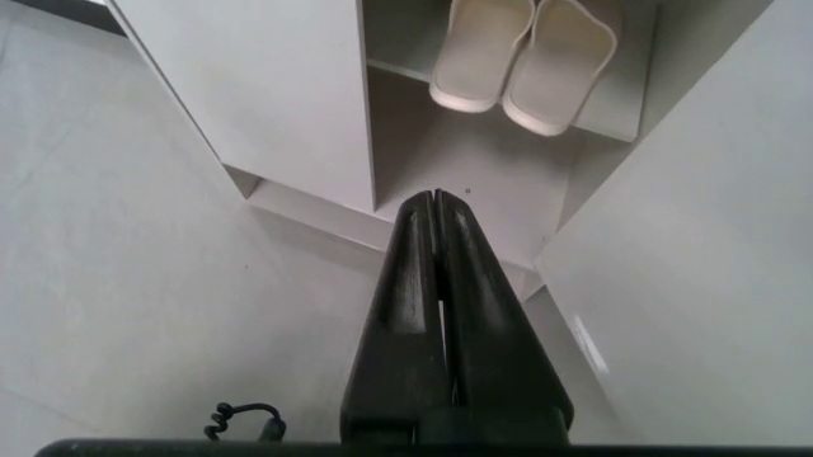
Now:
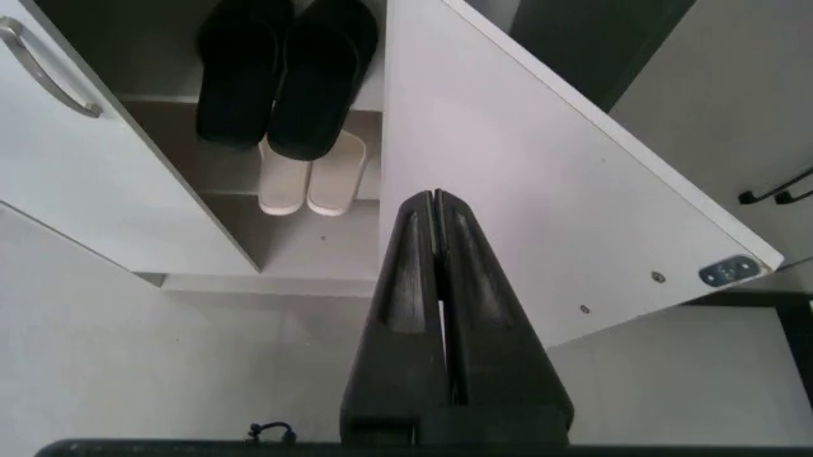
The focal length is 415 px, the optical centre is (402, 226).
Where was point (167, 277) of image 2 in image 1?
[260, 185]
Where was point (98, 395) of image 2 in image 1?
[149, 297]
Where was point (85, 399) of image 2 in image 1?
[135, 297]
